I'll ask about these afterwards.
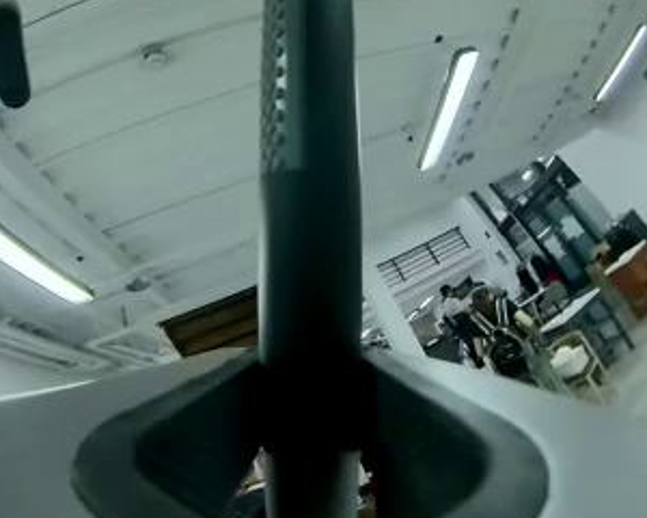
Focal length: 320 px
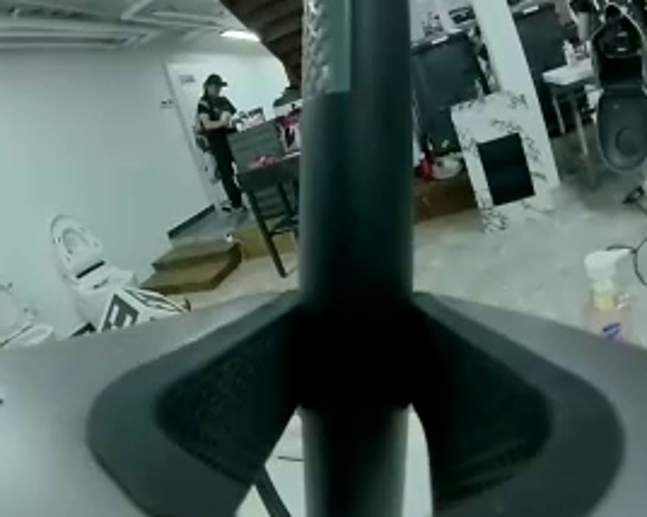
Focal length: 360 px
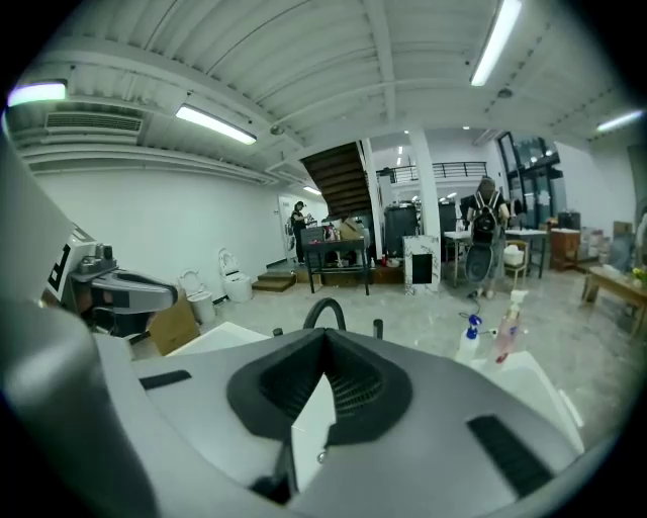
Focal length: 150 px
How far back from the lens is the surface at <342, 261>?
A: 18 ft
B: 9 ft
B
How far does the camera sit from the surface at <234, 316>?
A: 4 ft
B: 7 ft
B
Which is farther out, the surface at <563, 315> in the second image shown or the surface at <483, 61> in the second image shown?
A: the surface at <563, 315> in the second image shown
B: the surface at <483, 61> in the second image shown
B
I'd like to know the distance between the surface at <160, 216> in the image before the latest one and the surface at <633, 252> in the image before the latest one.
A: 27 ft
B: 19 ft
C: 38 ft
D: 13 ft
D
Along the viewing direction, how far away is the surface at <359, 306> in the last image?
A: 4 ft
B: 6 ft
B
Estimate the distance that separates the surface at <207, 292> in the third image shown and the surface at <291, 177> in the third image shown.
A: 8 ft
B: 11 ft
B
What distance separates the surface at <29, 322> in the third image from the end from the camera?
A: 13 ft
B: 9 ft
B
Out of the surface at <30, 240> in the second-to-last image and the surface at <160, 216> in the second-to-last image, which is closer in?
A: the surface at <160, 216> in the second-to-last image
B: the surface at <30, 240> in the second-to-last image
B
